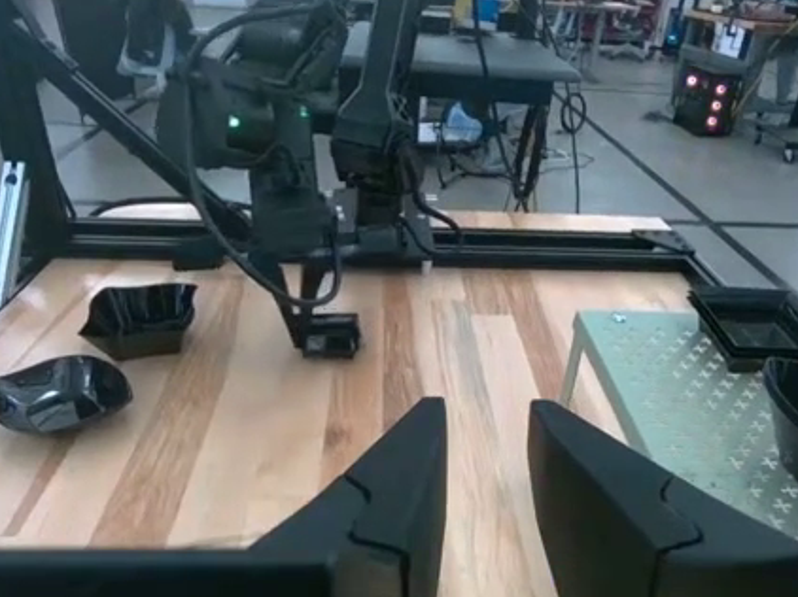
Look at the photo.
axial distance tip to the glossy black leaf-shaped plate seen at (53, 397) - 0.302 m
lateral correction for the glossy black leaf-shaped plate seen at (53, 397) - left
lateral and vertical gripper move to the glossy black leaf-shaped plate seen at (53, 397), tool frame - left by 0.286 m / down by 0.153 m
